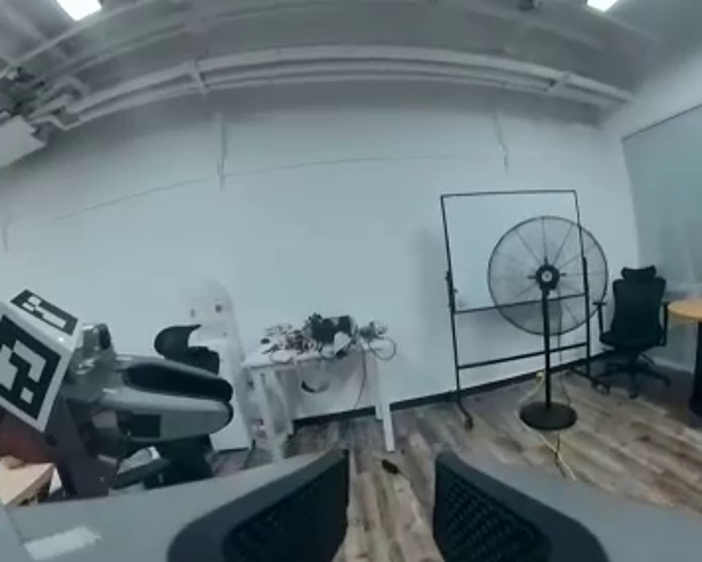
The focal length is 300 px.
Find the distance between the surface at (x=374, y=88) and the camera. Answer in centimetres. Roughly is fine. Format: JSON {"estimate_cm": 235}
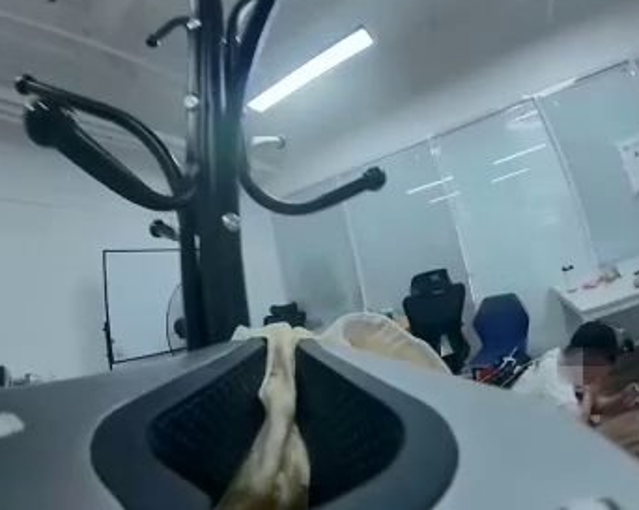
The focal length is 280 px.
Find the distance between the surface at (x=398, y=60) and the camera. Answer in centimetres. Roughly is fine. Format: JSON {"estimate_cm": 249}
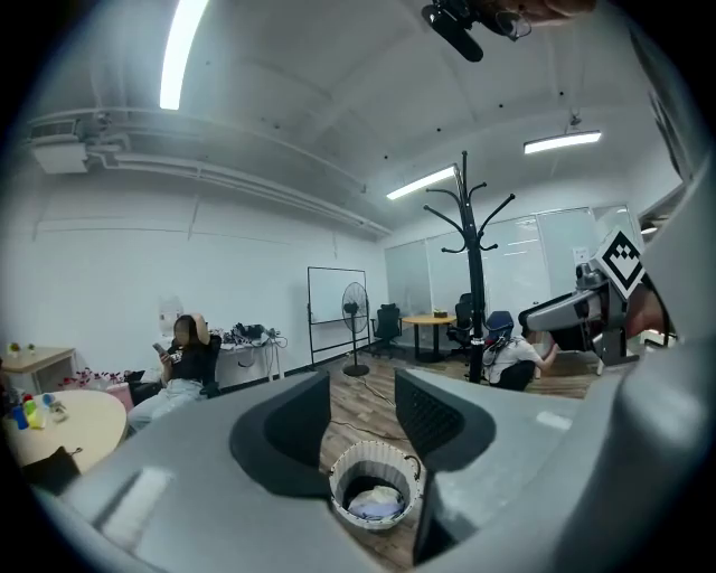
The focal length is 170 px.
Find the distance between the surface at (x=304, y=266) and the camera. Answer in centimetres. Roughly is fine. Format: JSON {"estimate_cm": 276}
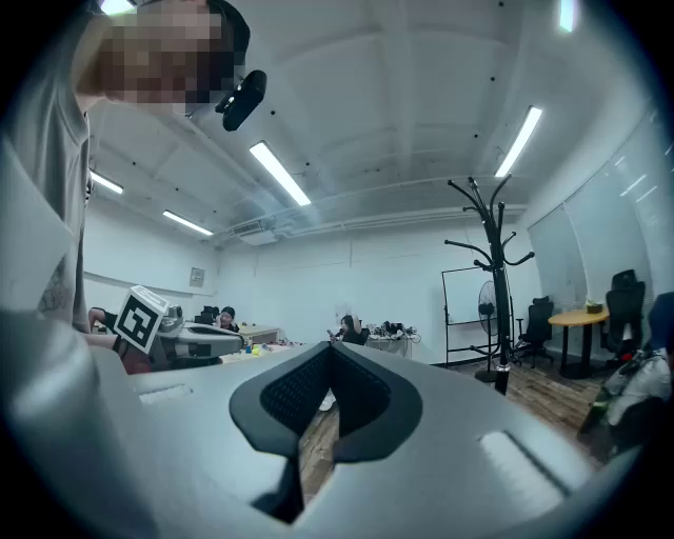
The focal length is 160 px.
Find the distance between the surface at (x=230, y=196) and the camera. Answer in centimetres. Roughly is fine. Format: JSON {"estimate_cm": 283}
